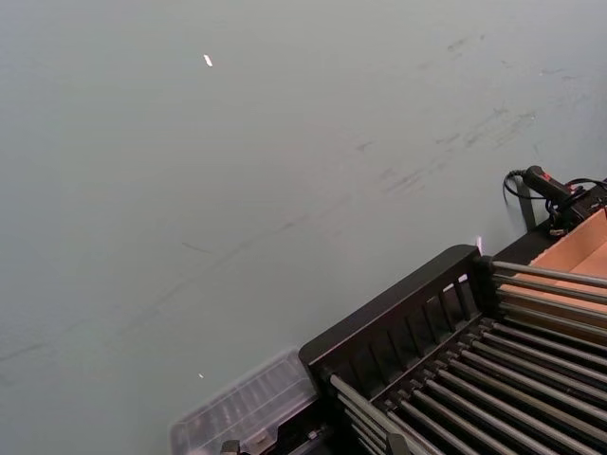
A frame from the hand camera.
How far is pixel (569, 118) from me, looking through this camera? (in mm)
Roughly 571 millimeters.
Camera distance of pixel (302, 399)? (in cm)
Roughly 36.8 centimeters.
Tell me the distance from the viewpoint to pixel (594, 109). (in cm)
Roughly 59.1 centimeters.
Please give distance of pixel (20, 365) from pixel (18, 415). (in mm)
Roughly 51 millimeters.
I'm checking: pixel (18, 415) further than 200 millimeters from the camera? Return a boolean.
True
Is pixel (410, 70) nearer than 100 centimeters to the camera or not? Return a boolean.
True
